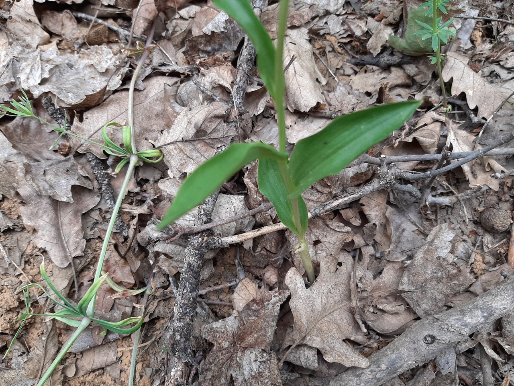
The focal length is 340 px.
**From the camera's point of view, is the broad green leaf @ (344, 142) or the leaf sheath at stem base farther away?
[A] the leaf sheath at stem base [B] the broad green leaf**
A

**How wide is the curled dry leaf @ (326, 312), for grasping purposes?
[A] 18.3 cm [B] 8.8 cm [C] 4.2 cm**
C

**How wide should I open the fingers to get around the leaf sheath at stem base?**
0.6 cm

